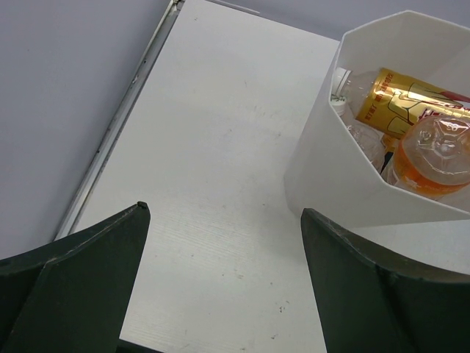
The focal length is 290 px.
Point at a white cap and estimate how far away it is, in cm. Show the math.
Position in the image: (341, 73)
Endpoints: (333, 94), (343, 69)
Size in pixels = sqrt((343 - 333)^2 + (94 - 69)^2) = 27 px
True size: about 2.9 cm
Depth = focal length * true size / size in pixels = 290 * 2.9 / 27 = 31.1 cm
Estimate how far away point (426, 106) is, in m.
0.281
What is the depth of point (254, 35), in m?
0.642
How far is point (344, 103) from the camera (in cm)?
33.9
